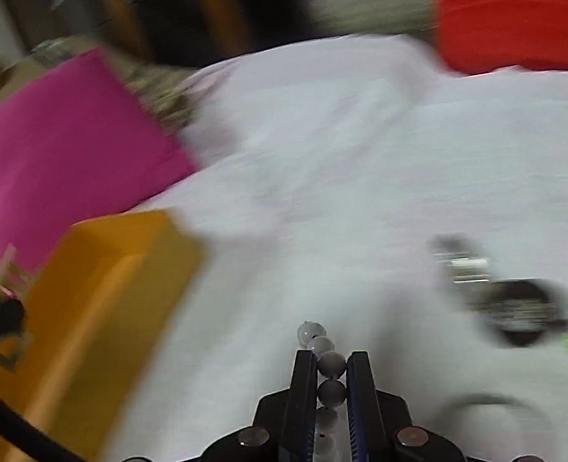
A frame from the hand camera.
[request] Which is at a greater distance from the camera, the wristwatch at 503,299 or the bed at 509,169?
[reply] The bed, I'd say.
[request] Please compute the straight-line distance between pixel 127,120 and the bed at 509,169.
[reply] My estimate is 55.9 cm.
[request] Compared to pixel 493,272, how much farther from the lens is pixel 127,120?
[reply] About 35.8 cm.
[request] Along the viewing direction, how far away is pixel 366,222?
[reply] Pixel 366,222 sits about 32.6 cm away.
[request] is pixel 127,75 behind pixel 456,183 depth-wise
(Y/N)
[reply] Y
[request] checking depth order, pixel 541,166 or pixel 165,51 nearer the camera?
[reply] Pixel 541,166 is nearer.
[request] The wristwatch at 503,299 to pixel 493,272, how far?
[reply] Close to 3.7 cm.
